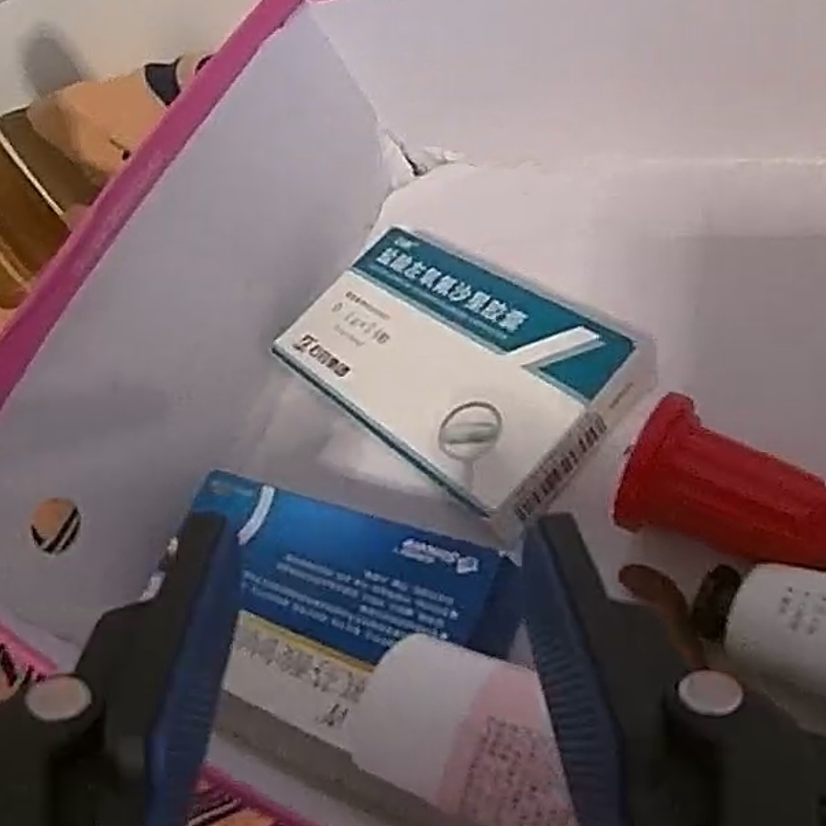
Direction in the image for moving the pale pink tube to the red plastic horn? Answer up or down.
up
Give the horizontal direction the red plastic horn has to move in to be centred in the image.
left
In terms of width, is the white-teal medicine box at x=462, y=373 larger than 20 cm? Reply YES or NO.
NO
